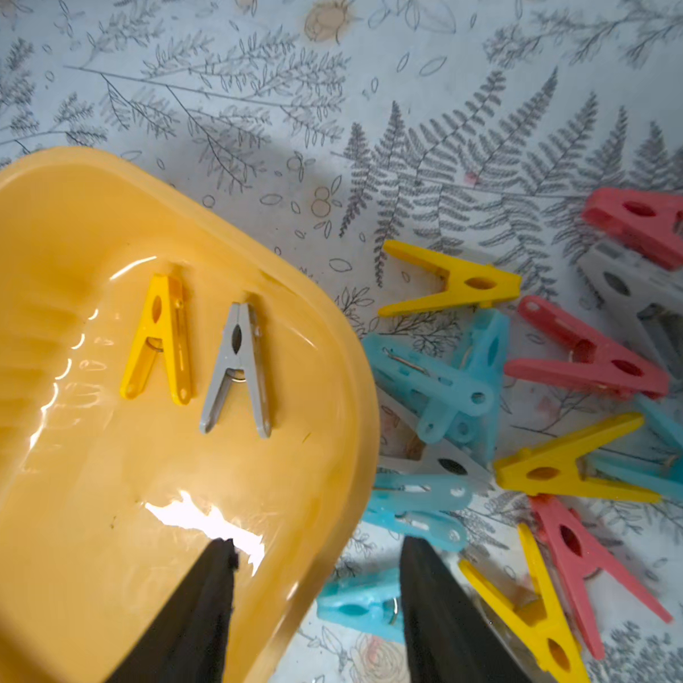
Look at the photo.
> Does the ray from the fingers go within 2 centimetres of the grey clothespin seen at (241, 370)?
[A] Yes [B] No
[B] No
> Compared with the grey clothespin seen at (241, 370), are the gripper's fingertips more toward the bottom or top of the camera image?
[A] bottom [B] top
[A] bottom
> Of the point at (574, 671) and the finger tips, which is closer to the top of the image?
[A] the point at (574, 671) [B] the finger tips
[B] the finger tips
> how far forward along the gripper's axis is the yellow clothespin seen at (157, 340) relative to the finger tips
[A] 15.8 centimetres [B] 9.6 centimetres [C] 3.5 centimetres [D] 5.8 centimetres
[B] 9.6 centimetres
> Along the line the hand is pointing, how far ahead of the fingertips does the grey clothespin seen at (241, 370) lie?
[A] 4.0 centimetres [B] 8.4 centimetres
[B] 8.4 centimetres
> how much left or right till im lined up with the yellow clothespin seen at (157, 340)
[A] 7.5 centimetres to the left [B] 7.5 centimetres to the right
[A] 7.5 centimetres to the left
